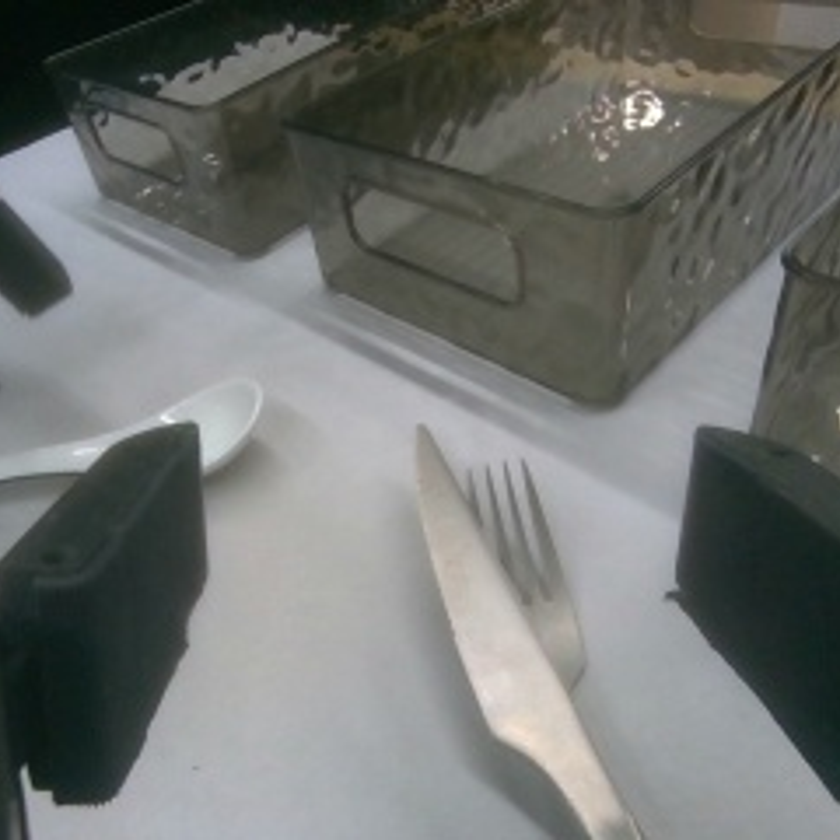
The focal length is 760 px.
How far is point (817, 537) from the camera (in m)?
0.075
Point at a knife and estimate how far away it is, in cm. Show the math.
Position in the image: (526, 708)
Edges: (464, 666), (529, 632)
Apparent size = √((529 - 464)² + (666 - 632)²) = 73 px
True size ≈ 1.8 cm
Depth = focal length · true size / apparent size = 760 · 1.8 / 73 = 18.7 cm
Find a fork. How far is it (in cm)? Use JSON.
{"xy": [519, 540], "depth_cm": 22.7}
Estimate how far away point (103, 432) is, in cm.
29.4
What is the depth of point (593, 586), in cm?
21.3
